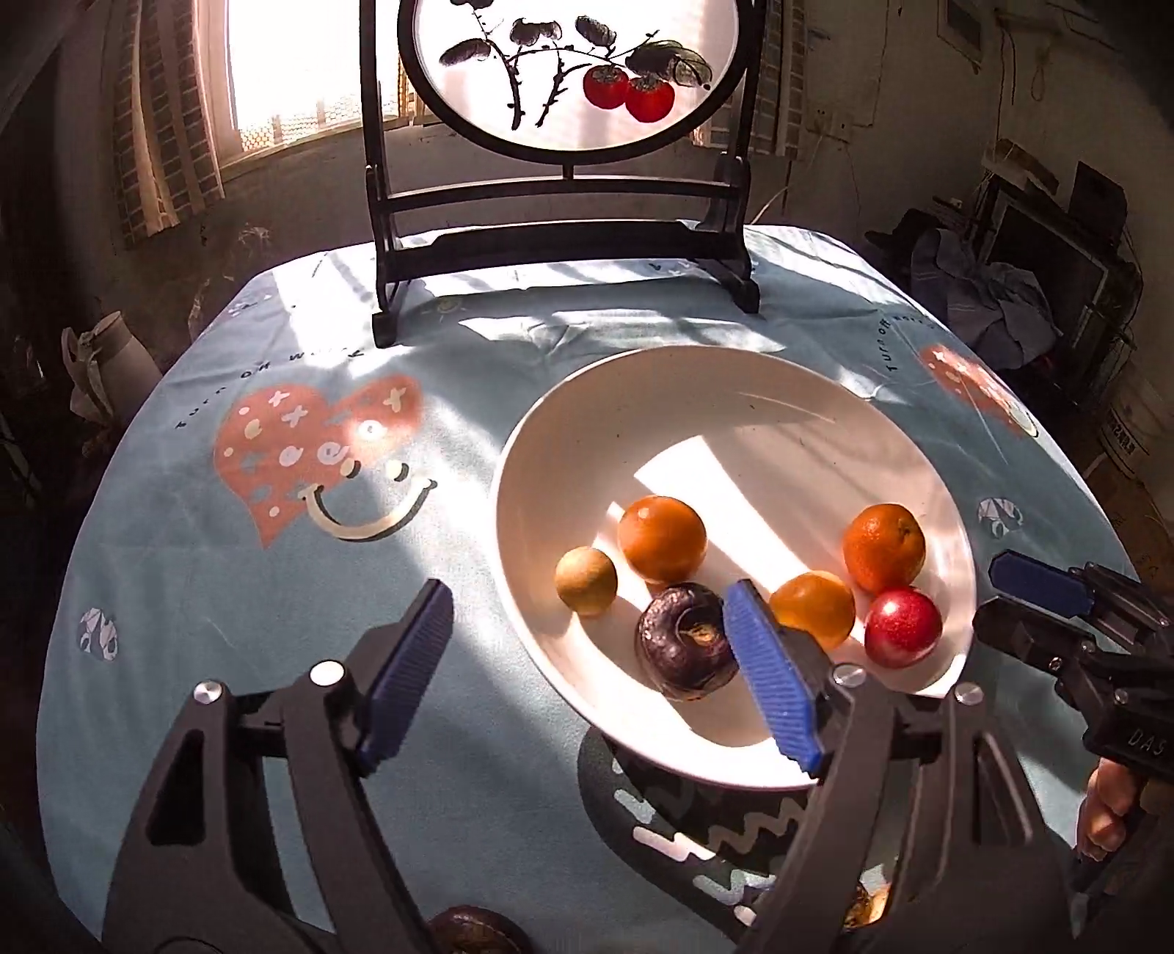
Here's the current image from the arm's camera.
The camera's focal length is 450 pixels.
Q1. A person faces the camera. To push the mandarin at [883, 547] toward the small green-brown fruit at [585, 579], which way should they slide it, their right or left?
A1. right

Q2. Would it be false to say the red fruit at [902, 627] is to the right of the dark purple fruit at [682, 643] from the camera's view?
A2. no

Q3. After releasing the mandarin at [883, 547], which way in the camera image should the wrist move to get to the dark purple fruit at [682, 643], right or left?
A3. left

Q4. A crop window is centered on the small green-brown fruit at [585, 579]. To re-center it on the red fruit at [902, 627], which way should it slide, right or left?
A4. right

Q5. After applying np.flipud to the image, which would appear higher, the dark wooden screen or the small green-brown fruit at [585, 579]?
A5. the small green-brown fruit

